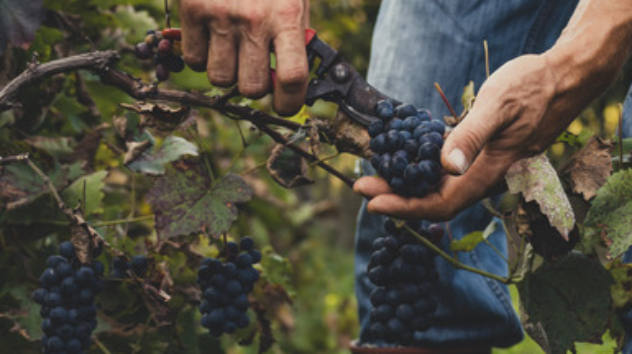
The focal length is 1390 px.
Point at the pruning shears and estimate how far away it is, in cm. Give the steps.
Location: (340, 82)
Opposite edges: (307, 30), (373, 120)
Size in pixels = sqrt((373 - 307)^2 + (120 - 30)^2) = 112 px
True size ≈ 8.2 cm
Distance from the camera = focal length * true size / size in pixels = 1390 * 8.2 / 112 = 101.8 cm
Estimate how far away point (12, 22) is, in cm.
106.2
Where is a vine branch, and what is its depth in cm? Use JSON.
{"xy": [23, 82], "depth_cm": 99.8}
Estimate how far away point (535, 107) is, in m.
0.96
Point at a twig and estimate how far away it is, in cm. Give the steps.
Location: (224, 108)
Opposite edges: (99, 72), (355, 181)
Size in pixels = sqrt((355 - 99)^2 + (181 - 72)^2) = 278 px
True size ≈ 20.1 cm
Distance from the camera = focal length * true size / size in pixels = 1390 * 20.1 / 278 = 100.5 cm
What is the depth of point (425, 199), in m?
0.97
